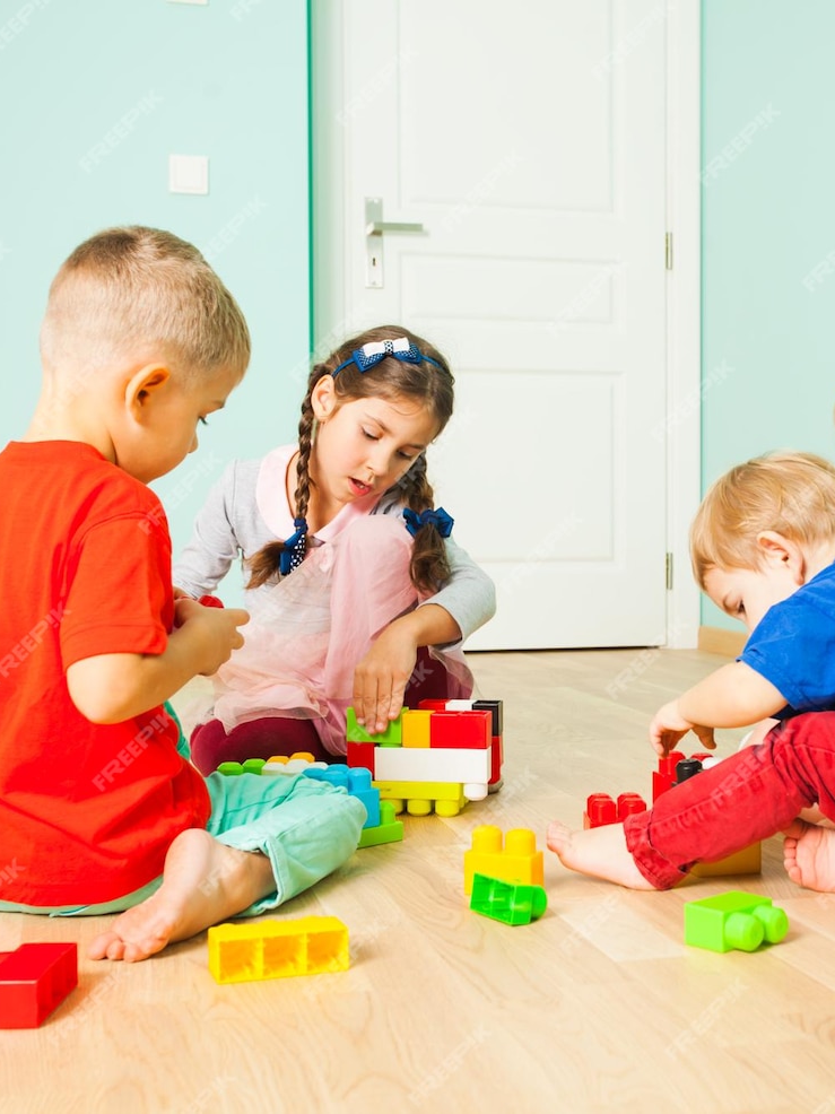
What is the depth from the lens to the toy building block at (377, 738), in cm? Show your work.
Edge pixels: (345, 725), (402, 731)
True span parallel to the image plane ≈ 7.6 cm
Span in the image = √((402 − 345)² + (731 − 725)²) = 57 px
Focal length ≈ 1310 px
Distance from the camera = focal length × true span ÷ span in the image = 1310 × 7.6 ÷ 57 = 174.7 cm
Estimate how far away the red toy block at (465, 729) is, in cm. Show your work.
Edge pixels: (430, 729), (491, 729)
True span parallel to the image plane ≈ 8.1 cm
Span in the image = 491 − 430 = 61 px
Distance from the camera = focal length × true span ÷ span in the image = 1310 × 8.1 ÷ 61 = 174.0 cm
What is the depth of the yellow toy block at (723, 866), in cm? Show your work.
Edge pixels: (692, 867), (762, 859)
True span parallel to the image plane ≈ 7.7 cm
Span in the image = √((762 − 692)² + (867 − 859)²) = 70 px
Distance from the camera = focal length × true span ÷ span in the image = 1310 × 7.7 ÷ 70 = 144.1 cm
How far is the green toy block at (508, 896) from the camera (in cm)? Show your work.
Edge pixels: (470, 894), (546, 910)
True span parallel to the image plane ≈ 7.4 cm
Span in the image = √((546 − 470)² + (910 − 894)²) = 78 px
Distance from the camera = focal length × true span ÷ span in the image = 1310 × 7.4 ÷ 78 = 124.3 cm
